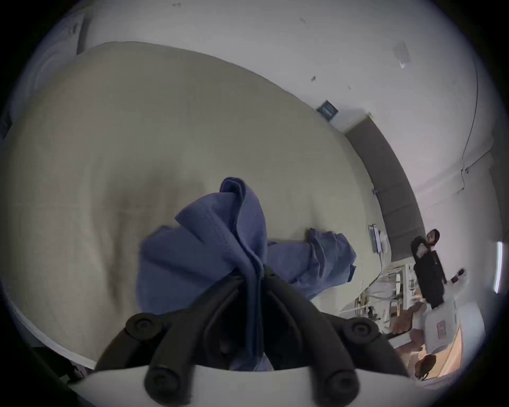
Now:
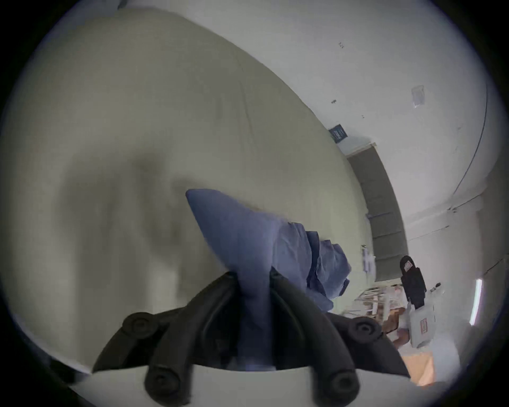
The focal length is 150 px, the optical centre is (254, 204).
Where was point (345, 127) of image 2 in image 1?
[332, 102]
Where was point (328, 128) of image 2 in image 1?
[316, 108]
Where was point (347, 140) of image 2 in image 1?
[339, 115]
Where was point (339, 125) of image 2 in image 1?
[326, 102]
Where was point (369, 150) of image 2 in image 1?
[365, 121]
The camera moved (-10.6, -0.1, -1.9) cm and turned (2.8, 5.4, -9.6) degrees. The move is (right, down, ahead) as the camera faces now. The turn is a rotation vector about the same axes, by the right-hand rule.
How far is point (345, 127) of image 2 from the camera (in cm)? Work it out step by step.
Same point in image 1: (332, 102)
Lens distortion: too large to triangulate
Estimated depth ≈ 99.6 cm
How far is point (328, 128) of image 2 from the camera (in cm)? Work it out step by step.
Same point in image 1: (316, 108)
Lens distortion: too large to triangulate
Estimated depth ≈ 103.8 cm
